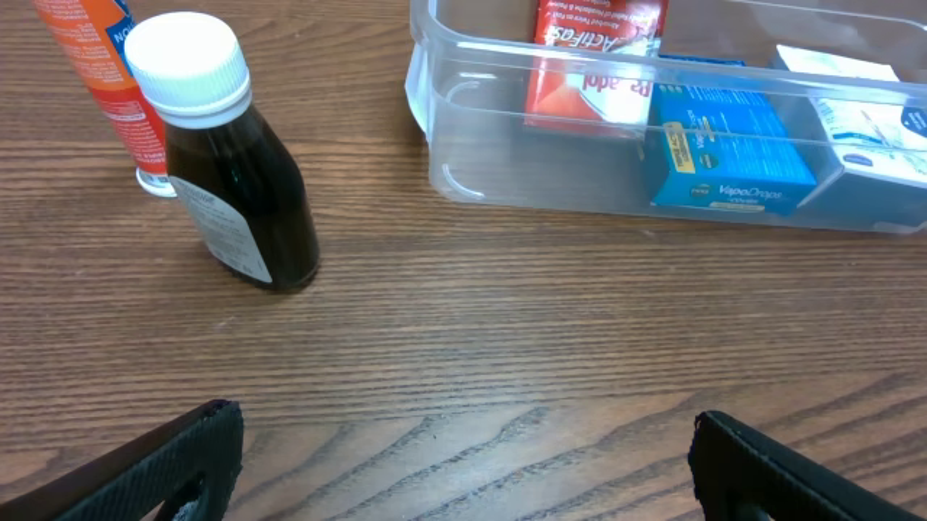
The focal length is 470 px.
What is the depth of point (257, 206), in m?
0.17
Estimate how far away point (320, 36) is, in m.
0.32
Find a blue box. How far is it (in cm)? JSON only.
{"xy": [719, 168], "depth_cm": 23.6}
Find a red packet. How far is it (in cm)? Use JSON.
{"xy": [610, 26], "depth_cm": 25.7}
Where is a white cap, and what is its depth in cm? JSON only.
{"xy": [184, 57], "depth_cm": 12.8}
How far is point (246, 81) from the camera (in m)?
0.14
